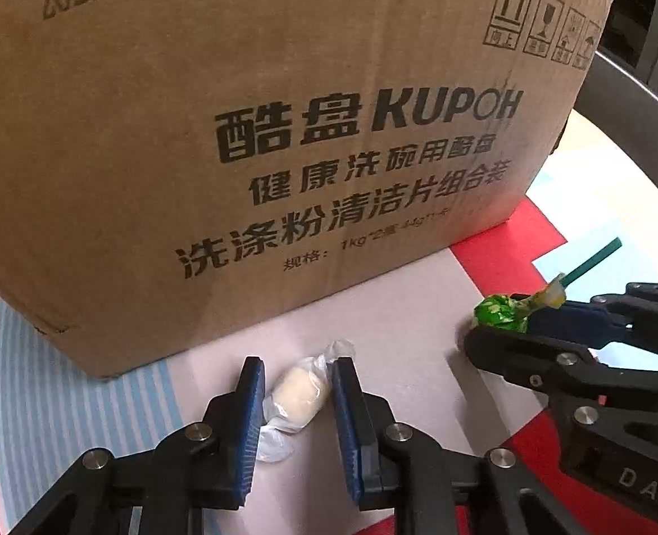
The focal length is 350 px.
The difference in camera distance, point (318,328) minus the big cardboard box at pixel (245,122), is 0.076 meters.
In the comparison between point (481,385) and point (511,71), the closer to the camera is point (511,71).
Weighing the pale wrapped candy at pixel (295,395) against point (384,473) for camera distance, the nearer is point (384,473).
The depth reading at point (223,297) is 0.108 meters.
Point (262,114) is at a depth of 0.064 meters.
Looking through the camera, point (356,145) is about 0.084 meters away.
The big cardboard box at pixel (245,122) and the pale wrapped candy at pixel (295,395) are 0.087 meters apart.
